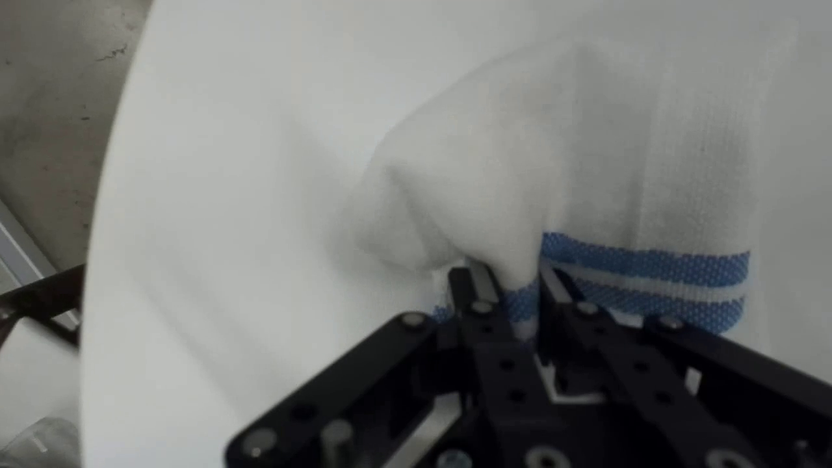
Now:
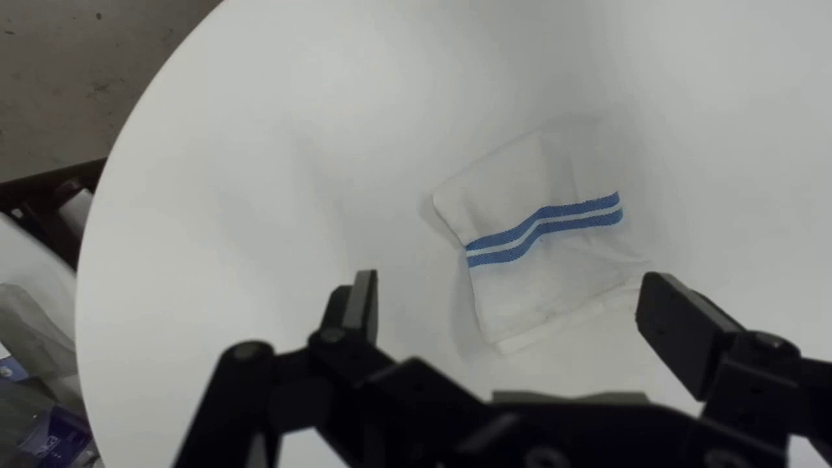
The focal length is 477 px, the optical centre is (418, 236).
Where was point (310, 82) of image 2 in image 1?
out of view
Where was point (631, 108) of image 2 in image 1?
out of view
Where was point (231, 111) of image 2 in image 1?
[310, 23]
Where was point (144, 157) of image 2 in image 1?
[158, 167]
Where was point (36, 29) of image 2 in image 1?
[109, 109]
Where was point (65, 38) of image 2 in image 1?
hidden
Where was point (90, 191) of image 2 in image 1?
hidden
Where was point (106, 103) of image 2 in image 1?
hidden
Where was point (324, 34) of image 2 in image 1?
out of view
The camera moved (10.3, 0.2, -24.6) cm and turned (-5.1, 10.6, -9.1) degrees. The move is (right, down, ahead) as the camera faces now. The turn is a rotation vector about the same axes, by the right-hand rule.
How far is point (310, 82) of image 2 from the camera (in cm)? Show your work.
Same point in image 1: out of view, so can't triangulate
Depth ≈ 39.9 cm
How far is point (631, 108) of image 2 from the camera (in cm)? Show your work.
Same point in image 1: out of view, so can't triangulate
Depth ≈ 38.6 cm
